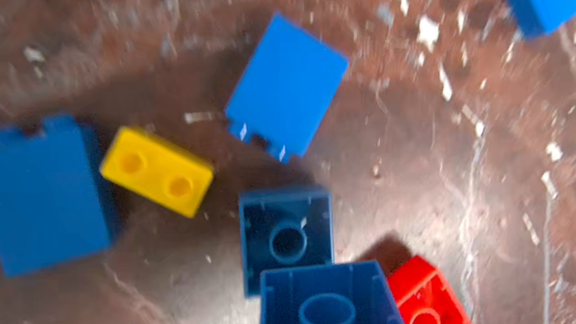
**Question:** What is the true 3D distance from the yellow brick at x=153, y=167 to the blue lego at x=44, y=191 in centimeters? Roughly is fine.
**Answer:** 3

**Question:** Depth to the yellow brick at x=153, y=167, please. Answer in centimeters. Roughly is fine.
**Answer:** 14

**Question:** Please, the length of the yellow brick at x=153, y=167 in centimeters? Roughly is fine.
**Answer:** 3

